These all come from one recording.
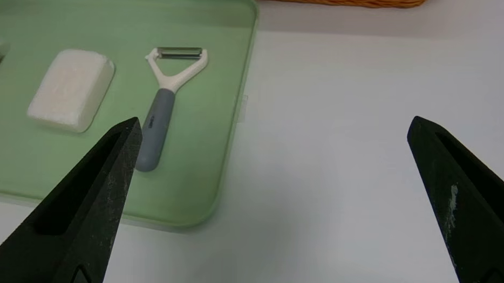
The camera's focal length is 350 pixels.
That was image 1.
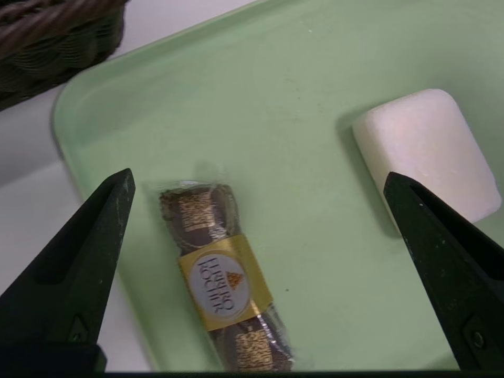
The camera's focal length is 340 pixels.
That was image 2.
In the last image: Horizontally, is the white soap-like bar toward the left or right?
Right.
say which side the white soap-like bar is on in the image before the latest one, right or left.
Left.
